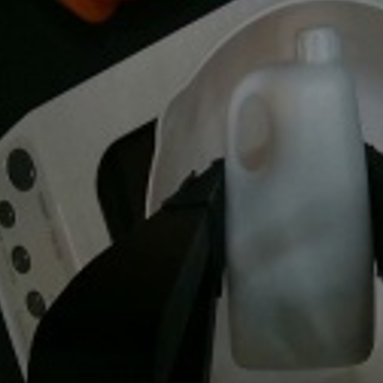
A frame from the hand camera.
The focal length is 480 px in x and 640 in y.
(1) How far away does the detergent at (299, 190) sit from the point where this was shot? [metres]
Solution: 0.116 m.
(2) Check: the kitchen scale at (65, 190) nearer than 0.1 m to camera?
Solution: no
